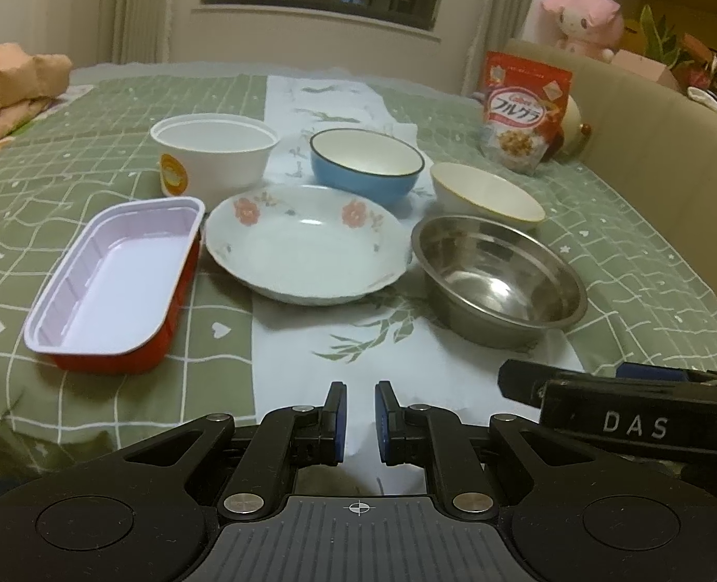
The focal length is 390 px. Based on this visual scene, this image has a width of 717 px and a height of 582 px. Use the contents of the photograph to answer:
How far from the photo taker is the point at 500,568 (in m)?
0.043

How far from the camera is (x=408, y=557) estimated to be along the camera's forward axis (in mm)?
47

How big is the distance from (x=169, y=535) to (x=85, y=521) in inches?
0.65

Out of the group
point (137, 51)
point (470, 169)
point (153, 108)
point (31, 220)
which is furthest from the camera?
point (137, 51)

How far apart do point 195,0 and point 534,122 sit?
2099 millimetres

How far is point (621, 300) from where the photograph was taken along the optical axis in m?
0.410

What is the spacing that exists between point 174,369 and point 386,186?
287 millimetres

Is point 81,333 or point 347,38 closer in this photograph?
point 81,333

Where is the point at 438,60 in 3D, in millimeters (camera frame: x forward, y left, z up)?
(2026, -481, 1393)

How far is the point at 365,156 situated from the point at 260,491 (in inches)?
19.34

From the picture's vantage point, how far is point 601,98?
81.8cm

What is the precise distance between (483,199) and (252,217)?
30.0 cm

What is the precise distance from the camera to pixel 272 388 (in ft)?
0.802

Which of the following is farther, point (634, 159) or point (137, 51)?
point (137, 51)

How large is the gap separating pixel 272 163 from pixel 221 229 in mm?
213

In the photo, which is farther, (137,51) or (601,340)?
(137,51)

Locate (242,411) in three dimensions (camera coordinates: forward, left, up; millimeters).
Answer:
(224, 71, -74)

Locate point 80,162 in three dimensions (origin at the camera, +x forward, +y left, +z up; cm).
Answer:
(44.7, 41.2, 19.3)

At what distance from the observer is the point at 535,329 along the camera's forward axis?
0.262m

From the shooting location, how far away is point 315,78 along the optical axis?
1082 millimetres

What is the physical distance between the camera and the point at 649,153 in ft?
2.227

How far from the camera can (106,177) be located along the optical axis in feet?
1.374

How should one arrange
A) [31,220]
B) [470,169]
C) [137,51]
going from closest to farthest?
[31,220] → [470,169] → [137,51]
